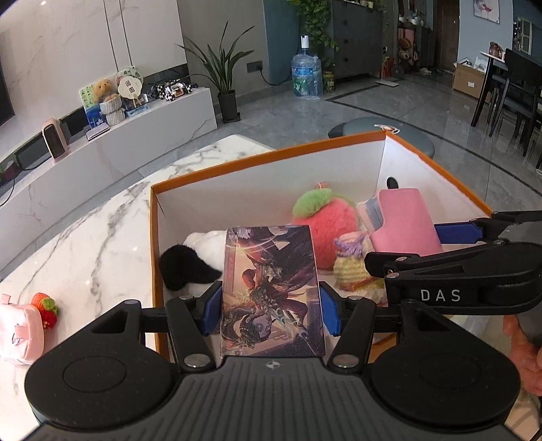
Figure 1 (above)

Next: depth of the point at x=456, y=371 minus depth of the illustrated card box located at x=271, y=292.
Depth difference is -0.091 m.

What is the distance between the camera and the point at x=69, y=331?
The point at x=69, y=331 sits about 0.236 m away.

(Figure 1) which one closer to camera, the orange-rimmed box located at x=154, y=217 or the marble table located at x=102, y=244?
The orange-rimmed box is closest.

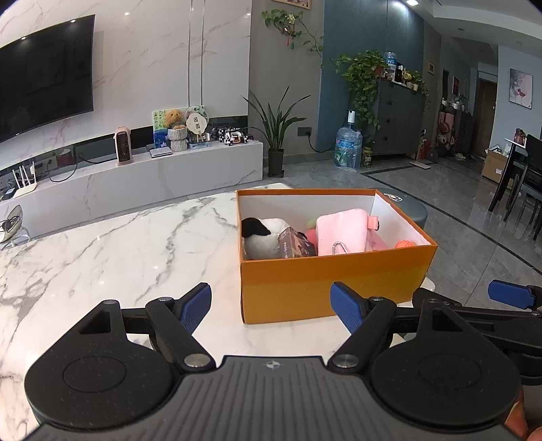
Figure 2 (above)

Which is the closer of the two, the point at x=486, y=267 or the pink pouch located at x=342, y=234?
I'd say the pink pouch located at x=342, y=234.

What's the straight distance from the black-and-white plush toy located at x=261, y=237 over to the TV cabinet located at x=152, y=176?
About 1.407 m.

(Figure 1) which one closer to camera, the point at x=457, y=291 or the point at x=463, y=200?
The point at x=457, y=291 is the nearer one.

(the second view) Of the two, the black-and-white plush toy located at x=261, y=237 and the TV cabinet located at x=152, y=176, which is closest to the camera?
That's the black-and-white plush toy.

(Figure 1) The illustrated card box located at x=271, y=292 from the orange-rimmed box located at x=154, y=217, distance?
My estimate is 0.137 m.

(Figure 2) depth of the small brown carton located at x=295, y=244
Roughly 0.350 m.

